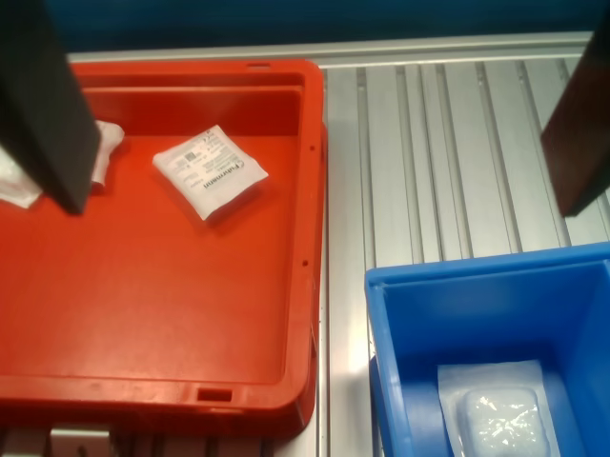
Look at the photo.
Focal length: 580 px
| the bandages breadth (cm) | 6.6 |
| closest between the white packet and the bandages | white packet |
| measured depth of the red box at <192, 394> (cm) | 35.8 |
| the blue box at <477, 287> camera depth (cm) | 35.1 |
